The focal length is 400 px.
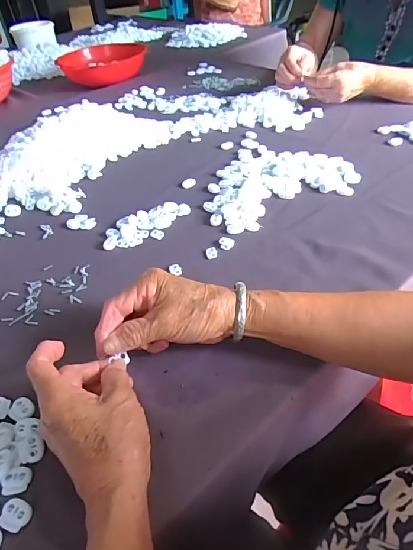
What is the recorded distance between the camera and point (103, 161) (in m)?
0.70

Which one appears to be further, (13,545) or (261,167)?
(261,167)

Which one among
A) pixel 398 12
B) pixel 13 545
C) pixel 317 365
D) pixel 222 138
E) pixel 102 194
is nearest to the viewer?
pixel 13 545

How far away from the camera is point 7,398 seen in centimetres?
35.9

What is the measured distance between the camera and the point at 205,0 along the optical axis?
59.48 inches

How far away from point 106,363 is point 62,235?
10.42 inches

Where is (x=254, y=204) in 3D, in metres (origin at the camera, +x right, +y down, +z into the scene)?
(0.066, -0.098, 0.557)

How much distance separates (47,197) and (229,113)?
39.6cm

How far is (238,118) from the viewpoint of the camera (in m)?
0.79

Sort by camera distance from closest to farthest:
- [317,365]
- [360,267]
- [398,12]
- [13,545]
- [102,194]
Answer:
1. [13,545]
2. [317,365]
3. [360,267]
4. [102,194]
5. [398,12]

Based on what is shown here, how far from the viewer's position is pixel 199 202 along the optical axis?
0.58 m

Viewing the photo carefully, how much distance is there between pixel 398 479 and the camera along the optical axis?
322 mm

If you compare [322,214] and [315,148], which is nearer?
[322,214]

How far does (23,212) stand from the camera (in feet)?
1.97

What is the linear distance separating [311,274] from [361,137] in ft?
1.27

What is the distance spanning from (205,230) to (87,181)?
0.841ft

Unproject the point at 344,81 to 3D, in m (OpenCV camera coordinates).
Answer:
(0.257, -0.359, 0.748)

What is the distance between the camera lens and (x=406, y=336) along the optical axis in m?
0.32

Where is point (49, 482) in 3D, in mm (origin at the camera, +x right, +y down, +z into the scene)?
(-119, 157, 305)

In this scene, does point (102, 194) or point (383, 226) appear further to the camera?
point (102, 194)

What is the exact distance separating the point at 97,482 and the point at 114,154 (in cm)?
58.7

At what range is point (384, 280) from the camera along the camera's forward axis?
44.3cm

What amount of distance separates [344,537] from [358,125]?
68.4 cm
